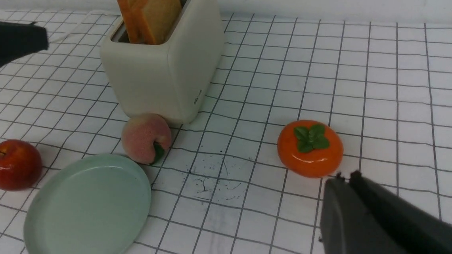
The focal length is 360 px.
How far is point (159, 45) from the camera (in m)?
0.51
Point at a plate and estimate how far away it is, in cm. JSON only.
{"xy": [88, 211], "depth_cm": 53.6}
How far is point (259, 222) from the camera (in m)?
0.48
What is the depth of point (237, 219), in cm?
48.7
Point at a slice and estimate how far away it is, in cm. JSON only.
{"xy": [156, 7], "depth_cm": 51.6}
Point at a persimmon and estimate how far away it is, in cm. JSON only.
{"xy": [310, 144], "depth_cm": 47.9}
